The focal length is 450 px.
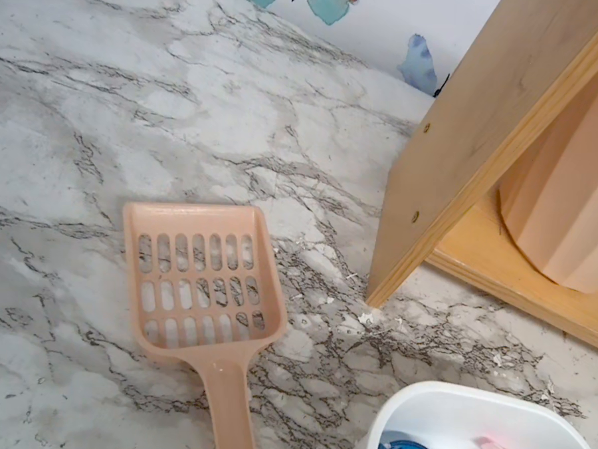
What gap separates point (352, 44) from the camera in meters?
0.53

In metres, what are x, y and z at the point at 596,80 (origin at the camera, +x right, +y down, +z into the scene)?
(0.166, -0.074, 0.241)

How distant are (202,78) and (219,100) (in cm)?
2.5

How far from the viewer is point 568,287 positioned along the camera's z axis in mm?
289

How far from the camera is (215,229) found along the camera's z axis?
1.016ft

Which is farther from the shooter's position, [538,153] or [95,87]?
[95,87]

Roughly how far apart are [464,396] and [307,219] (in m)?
0.18

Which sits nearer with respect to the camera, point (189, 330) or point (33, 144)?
point (189, 330)

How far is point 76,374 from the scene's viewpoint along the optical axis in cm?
24.6

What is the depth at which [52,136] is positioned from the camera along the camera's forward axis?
0.33 meters

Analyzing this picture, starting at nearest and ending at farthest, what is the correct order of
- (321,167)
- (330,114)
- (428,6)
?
(321,167) < (330,114) < (428,6)

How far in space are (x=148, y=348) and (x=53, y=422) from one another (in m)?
0.05

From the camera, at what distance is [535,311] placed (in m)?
0.29

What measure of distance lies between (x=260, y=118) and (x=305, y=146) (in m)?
0.04

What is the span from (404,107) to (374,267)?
0.23 m

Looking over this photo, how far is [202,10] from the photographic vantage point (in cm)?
46.8

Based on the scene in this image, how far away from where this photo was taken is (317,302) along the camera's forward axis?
1.048 ft

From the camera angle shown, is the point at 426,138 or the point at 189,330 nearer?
the point at 189,330

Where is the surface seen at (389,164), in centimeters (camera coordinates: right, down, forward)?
(9.0, -5.2, 43.5)

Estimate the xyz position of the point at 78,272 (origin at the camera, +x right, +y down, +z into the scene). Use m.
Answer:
(-0.127, 0.028, 0.279)

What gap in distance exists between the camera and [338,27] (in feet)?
1.72

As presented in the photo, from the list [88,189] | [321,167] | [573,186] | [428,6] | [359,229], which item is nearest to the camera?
[573,186]
